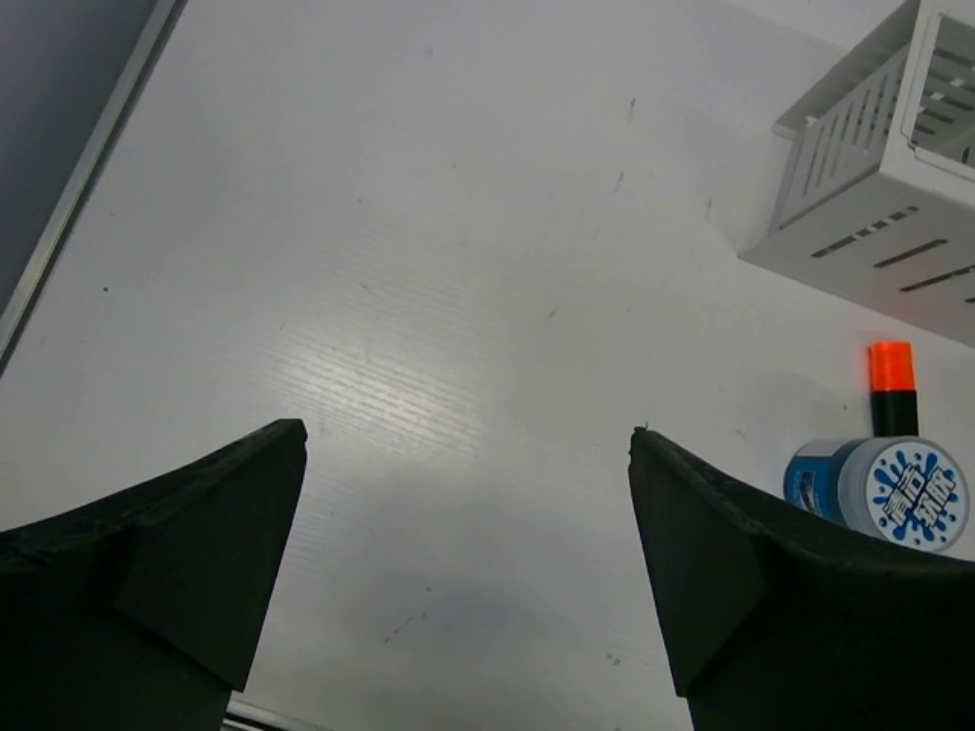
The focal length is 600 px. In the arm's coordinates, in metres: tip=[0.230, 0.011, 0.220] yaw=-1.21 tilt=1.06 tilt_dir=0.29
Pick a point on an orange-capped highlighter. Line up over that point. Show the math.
Orange-capped highlighter: at (891, 361)
Spot straight below the gripper: (431, 460)
Gap right in the image ≈ 0.297 m
Gap up in the image ≈ 0.068 m
Image right, in the arm's axes = (cos(yaw), sin(yaw)) = (cos(-1.21), sin(-1.21)) = (0.353, -0.936)
Image up, in the arm's axes = (-sin(yaw), cos(yaw)) = (0.936, 0.353)
Move = gap right · image right + gap up · image up = 0.297 · (0.353, -0.936) + 0.068 · (0.936, 0.353) = (0.168, -0.254) m
New position = tip + move = (0.230, 0.011) + (0.168, -0.254) = (0.398, -0.243) m
Distance to move = √(0.168² + (-0.254)²) = 0.305 m
Already lined up (within 0.02 m)? 0.305 ≥ 0.02, so no
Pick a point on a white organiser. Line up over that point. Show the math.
White organiser: at (875, 209)
Spot straight below the gripper: (431, 460)
Gap right in the image ≈ 0.218 m
Gap up in the image ≈ 0.127 m
Image right, in the arm's axes = (cos(yaw), sin(yaw)) = (cos(-1.21), sin(-1.21)) = (0.353, -0.936)
Image up, in the arm's axes = (-sin(yaw), cos(yaw)) = (0.936, 0.353)
Move = gap right · image right + gap up · image up = 0.218 · (0.353, -0.936) + 0.127 · (0.936, 0.353) = (0.196, -0.159) m
New position = tip + move = (0.230, 0.011) + (0.196, -0.159) = (0.426, -0.148) m
Distance to move = √(0.196² + (-0.159)²) = 0.252 m
Already lined up (within 0.02 m)? 0.252 ≥ 0.02, so no
